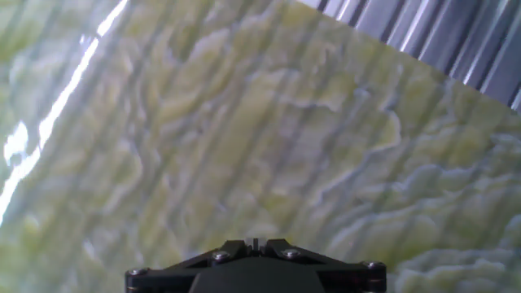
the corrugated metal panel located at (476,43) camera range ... 43 centimeters.
